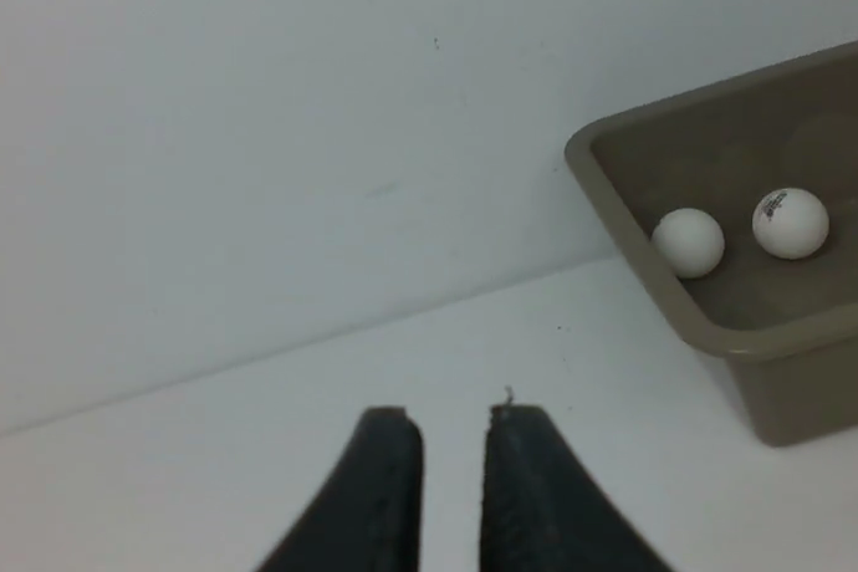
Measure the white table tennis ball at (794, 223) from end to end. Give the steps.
True size ≈ 3.9 cm
Edge pixels: (752, 223), (828, 223)
Apparent size = 828 − 752 = 76 px
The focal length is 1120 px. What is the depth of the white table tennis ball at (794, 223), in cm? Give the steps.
Distance = focal length × true size / apparent size = 1120 × 3.9 / 76 = 57.5 cm
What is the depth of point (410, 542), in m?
0.091
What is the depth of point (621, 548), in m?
0.087
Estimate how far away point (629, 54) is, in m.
0.625
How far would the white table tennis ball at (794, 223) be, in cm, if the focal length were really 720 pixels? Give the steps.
Distance = focal length × true size / apparent size = 720 × 3.9 / 76 = 36.9 cm
